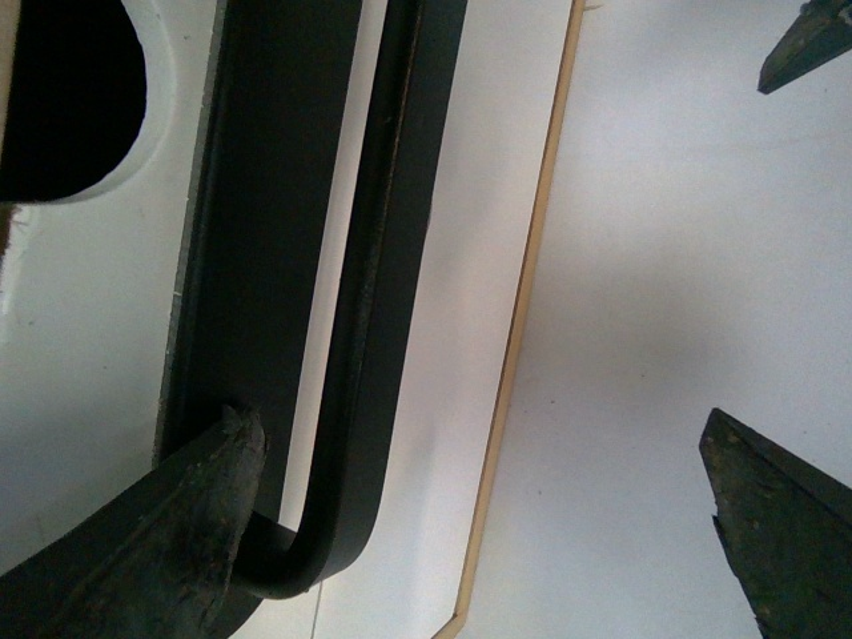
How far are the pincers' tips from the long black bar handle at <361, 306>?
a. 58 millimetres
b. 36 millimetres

b

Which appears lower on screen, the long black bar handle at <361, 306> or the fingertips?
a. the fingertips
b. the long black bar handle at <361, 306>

a

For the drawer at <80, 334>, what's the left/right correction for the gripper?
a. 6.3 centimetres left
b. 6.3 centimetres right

a

